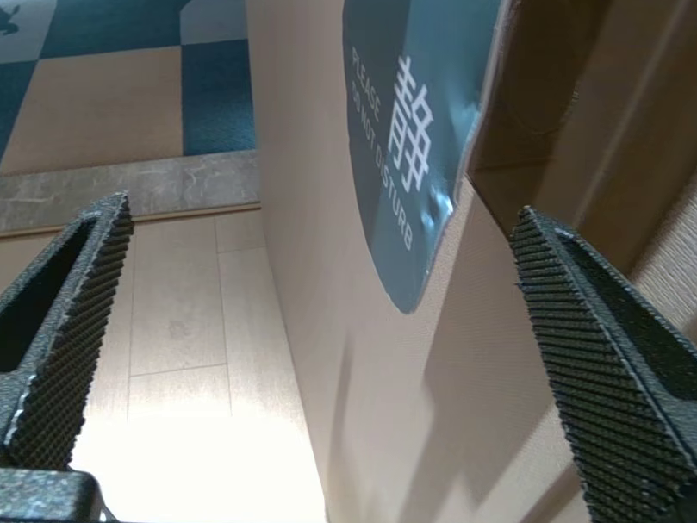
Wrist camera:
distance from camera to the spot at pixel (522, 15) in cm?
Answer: 15.0 centimeters
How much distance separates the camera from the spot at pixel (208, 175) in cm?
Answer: 145.6 centimeters
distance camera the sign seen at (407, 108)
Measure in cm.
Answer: 12.3 centimeters
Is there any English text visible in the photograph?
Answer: Yes, the words "PLEASE DO NOT DISTURB" are visible.
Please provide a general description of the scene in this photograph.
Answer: The view looks down between two dark, ridged gripper fingers toward a beige vertical surface with a hanging tag attached near its edge. To the left is a light wood-look floor, part of it brightly lit. Beyond a grey strip, the flooring changes to a pattern of coloured blocks.
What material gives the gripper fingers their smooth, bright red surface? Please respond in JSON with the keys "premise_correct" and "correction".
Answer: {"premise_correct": false, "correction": "The gripper fingers are not smooth or bright red; they are dark, nearly black, with ridged, textured surfaces."}
